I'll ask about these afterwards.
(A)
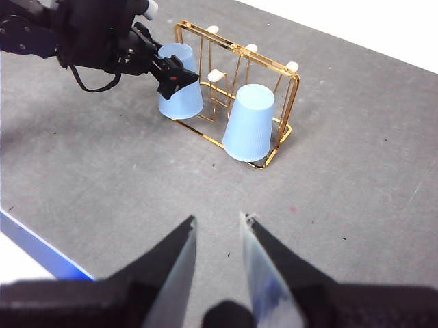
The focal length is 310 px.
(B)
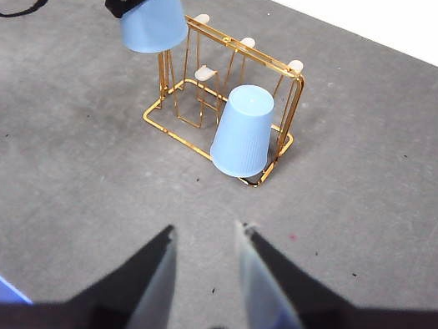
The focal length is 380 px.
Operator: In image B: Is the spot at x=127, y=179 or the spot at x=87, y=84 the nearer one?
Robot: the spot at x=127, y=179
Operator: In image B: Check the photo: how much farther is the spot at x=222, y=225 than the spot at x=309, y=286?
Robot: 42.6 centimetres
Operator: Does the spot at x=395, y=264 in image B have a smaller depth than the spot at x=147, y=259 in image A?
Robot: nope
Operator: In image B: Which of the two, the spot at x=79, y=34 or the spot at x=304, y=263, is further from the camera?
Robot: the spot at x=79, y=34
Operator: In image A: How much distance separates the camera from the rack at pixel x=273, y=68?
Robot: 44.9 centimetres
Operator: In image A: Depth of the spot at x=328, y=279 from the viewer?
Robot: 8.3 centimetres
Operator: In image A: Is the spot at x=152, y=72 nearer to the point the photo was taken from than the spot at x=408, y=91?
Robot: yep
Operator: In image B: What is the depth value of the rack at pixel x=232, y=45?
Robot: 47.6 centimetres
